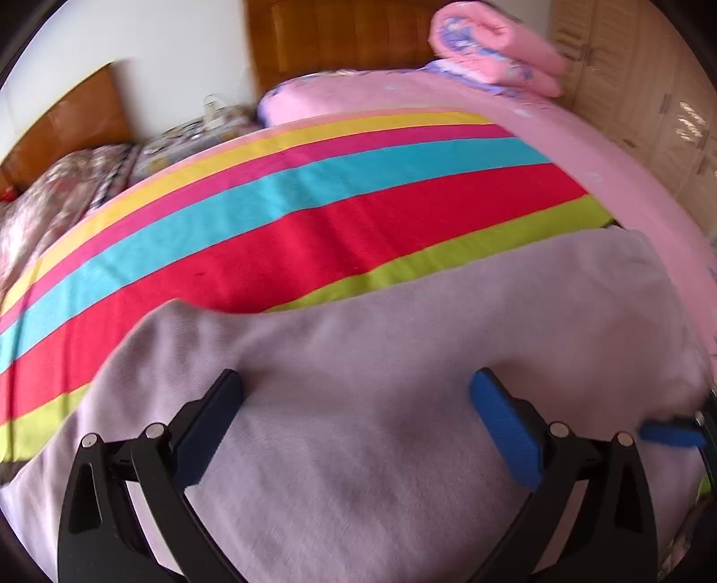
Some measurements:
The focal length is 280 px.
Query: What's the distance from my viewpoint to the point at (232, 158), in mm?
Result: 246
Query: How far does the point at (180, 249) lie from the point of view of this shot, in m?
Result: 0.178
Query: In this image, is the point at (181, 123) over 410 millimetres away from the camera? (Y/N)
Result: Y.
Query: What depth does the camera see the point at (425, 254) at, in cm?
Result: 17.6
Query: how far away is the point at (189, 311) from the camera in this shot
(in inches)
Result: 5.2
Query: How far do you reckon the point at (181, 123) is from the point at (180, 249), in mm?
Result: 1274
